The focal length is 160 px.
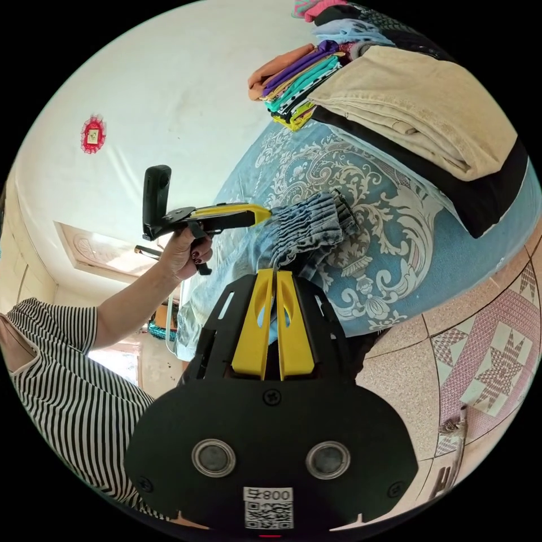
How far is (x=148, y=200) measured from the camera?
0.173m

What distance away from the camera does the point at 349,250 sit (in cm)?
19.6

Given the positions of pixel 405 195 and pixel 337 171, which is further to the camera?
pixel 337 171

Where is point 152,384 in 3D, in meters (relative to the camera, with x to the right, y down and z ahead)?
(-2.235, 2.013, 2.017)

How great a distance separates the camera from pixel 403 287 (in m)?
0.143

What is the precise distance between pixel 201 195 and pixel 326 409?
48.89 inches

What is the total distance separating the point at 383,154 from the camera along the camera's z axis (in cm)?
15.9

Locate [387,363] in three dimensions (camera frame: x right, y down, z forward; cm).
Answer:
(47.5, 36.1, 49.3)

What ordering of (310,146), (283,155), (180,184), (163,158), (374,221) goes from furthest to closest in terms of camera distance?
(180,184), (163,158), (283,155), (310,146), (374,221)

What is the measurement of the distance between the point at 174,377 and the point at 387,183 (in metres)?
3.746

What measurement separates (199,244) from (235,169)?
806 mm

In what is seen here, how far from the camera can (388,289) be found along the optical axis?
0.507 feet

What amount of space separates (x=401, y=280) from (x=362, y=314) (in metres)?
0.064

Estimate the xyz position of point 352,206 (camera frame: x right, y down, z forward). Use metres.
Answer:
(0.119, -0.104, 0.206)

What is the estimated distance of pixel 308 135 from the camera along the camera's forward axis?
1.098 ft

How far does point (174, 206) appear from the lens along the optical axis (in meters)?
1.012

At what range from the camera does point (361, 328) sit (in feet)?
0.636

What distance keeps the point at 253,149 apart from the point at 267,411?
0.934 metres

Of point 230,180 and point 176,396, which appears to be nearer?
point 176,396

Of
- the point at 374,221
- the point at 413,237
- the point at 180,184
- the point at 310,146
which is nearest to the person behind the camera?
the point at 413,237

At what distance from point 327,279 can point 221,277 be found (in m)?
0.389

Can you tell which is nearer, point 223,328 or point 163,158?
point 223,328

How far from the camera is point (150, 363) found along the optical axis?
218.5 centimetres
